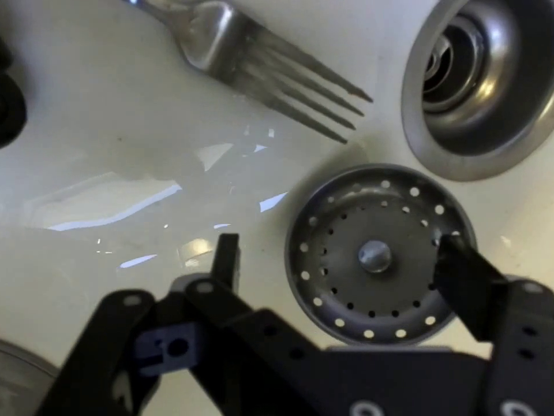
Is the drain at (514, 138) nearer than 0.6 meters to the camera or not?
yes
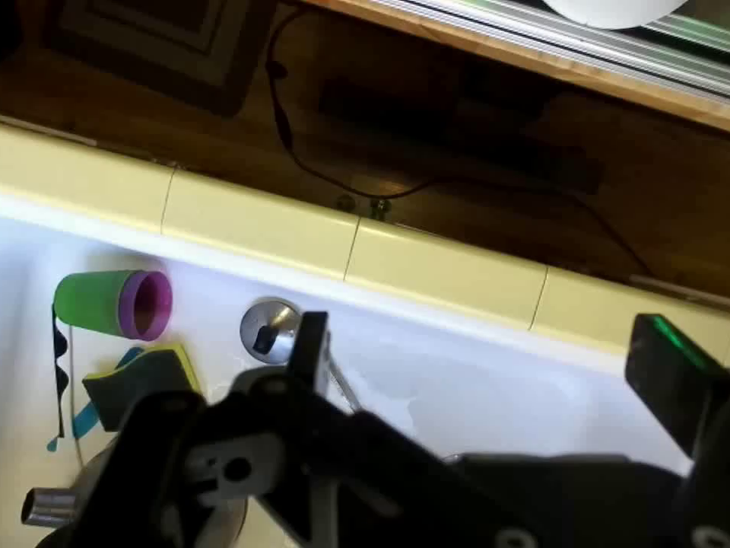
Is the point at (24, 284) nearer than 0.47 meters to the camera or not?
no
